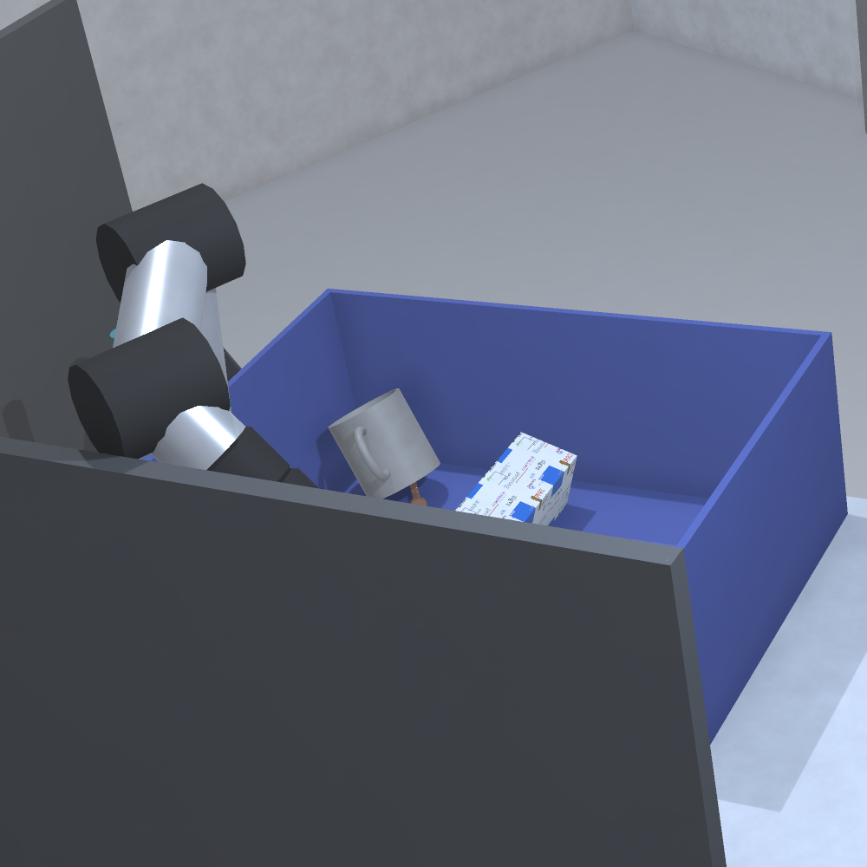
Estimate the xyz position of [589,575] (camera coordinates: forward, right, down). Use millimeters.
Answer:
(1379, 101, 91)

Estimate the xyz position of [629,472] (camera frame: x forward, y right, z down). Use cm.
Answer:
(237.3, 21.6, 4.4)

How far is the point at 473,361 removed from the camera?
2394mm

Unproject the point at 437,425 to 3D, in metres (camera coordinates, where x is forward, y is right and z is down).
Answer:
(2.470, 0.004, -0.009)

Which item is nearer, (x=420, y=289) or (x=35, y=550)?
(x=35, y=550)

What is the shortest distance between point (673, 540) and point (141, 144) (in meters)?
3.14

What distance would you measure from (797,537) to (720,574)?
205 mm

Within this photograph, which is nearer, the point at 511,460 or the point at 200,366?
the point at 200,366

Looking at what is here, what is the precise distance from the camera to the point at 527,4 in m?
5.65

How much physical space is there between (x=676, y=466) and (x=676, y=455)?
15 mm

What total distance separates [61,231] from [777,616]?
38.38 inches

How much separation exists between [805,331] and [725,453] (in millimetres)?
186

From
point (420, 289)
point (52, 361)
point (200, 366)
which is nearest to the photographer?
point (200, 366)

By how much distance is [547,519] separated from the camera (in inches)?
91.45

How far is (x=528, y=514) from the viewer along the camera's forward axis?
2.25 meters

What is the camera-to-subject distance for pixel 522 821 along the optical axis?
1.54 m

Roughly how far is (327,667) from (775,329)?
2.653 ft

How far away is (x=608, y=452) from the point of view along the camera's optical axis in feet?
7.78

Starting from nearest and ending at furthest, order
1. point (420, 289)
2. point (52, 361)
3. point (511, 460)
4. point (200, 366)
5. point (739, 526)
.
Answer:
point (200, 366) < point (739, 526) < point (511, 460) < point (52, 361) < point (420, 289)

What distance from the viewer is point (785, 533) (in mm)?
2106

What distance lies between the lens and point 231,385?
2.29 metres

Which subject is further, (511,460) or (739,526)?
(511,460)

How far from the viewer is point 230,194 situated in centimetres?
534.0
